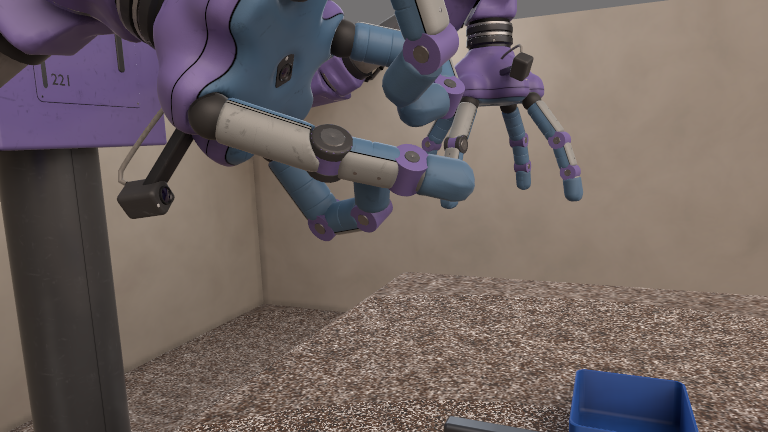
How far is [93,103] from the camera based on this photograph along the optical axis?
33.38 inches

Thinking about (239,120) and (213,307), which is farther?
(213,307)

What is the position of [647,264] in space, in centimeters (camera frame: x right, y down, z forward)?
(134.2, 24.7, 268.2)

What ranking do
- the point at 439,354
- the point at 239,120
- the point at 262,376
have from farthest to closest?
the point at 439,354
the point at 262,376
the point at 239,120

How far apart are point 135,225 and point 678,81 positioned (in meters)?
2.757

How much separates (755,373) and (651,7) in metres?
2.307

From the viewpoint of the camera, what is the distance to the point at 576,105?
2.701 meters

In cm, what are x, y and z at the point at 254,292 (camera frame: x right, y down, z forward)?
(-88.2, 52.1, 358.4)

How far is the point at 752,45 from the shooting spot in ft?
7.799

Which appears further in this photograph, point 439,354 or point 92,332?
point 92,332

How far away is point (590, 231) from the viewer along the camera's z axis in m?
2.766

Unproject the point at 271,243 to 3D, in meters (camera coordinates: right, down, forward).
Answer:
(-0.765, 0.187, 3.579)

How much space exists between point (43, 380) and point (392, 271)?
96.82 inches

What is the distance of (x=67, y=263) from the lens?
85.9 cm

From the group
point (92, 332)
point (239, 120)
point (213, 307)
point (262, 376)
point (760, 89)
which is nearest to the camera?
point (239, 120)

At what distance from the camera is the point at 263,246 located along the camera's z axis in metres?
3.609

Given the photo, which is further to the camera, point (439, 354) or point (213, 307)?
point (213, 307)

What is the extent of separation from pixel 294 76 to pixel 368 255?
3006 mm

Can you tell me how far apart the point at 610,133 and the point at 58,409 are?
256.1cm

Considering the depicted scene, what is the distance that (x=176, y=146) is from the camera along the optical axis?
1.009 ft

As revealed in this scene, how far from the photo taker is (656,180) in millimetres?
2609

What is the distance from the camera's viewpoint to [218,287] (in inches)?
127.99

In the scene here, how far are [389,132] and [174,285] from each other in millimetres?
1498
